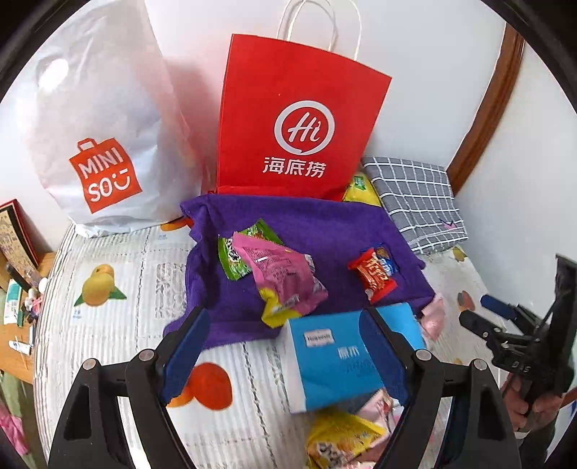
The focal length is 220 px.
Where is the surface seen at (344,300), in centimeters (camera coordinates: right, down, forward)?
(8.1, 6.7, 28.5)

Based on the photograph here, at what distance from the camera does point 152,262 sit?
25.9cm

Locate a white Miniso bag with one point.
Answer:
[97,144]

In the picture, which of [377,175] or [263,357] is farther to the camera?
[377,175]

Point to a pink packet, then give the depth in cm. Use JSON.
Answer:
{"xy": [285, 274], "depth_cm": 21.6}

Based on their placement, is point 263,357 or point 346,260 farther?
point 346,260

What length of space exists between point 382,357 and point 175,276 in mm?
250

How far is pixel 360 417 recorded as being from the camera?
168mm

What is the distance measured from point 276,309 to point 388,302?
0.600 feet

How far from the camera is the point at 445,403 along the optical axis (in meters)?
0.20

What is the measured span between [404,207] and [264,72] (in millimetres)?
363

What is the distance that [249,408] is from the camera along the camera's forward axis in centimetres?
17.9

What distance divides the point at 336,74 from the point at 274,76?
7.9 centimetres

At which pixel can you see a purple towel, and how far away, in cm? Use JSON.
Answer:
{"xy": [325, 224], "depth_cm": 37.8}

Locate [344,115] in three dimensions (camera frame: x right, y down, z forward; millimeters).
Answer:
(84, -188, 262)

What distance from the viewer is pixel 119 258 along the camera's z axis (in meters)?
0.25

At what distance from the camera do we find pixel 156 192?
9.72 inches

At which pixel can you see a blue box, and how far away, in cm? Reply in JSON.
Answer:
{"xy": [339, 357], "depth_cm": 17.6}

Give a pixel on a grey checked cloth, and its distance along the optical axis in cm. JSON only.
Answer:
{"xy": [418, 202], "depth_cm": 44.5}

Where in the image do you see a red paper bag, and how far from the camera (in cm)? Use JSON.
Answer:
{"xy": [296, 119], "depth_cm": 25.5}

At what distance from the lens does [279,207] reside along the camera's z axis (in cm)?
35.3

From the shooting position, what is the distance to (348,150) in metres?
0.31

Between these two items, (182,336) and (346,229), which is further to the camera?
(346,229)
